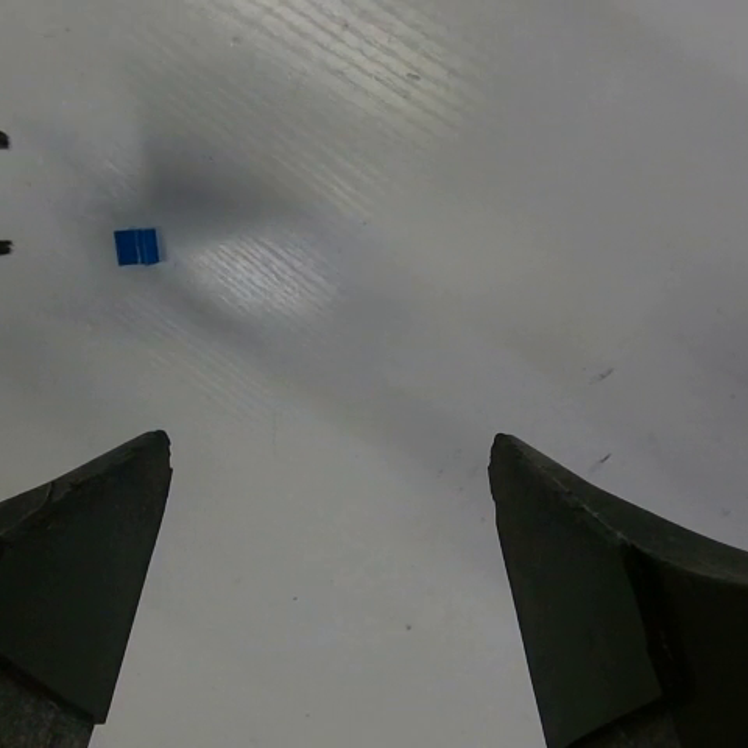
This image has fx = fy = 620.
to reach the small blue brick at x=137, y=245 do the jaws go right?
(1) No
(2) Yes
(1)

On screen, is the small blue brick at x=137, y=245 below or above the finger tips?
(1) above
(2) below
(1)

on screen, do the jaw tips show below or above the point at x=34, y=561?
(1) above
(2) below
(1)

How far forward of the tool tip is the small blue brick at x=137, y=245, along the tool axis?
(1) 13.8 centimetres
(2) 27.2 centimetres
(1)

